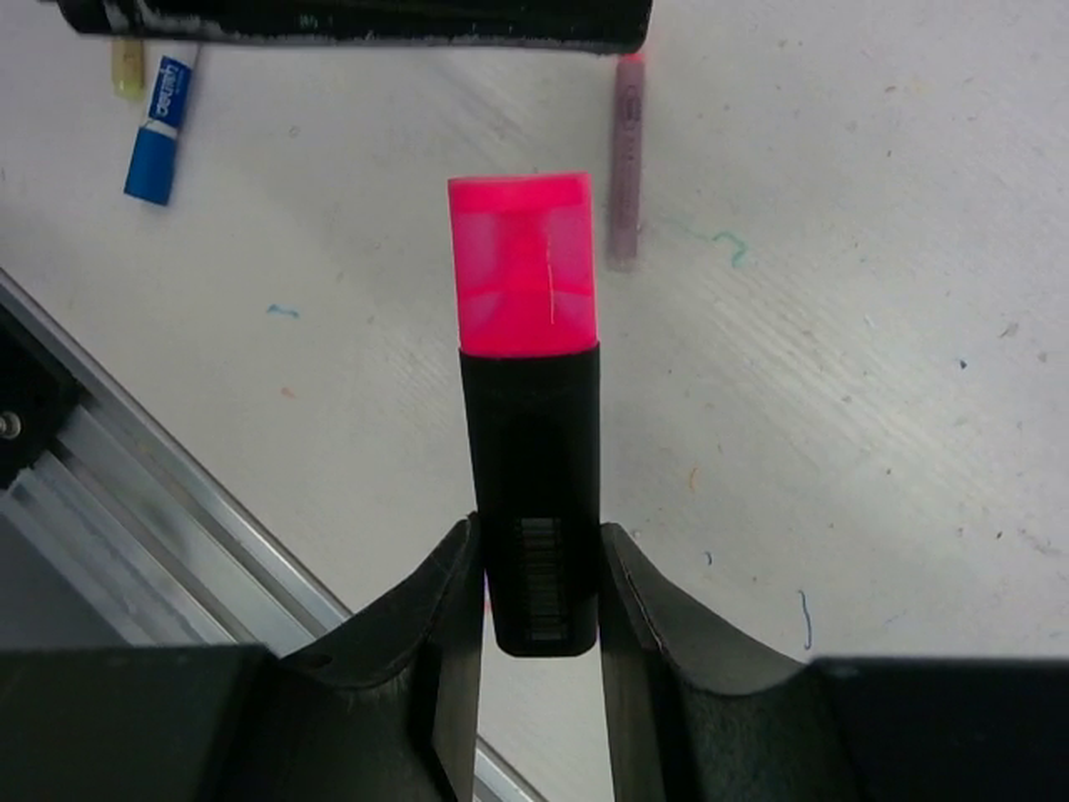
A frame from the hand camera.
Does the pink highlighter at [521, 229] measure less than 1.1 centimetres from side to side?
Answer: no
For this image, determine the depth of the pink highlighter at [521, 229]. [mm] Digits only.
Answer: 113
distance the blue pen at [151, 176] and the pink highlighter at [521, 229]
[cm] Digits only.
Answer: 26.2
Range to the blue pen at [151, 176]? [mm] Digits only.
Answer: 293
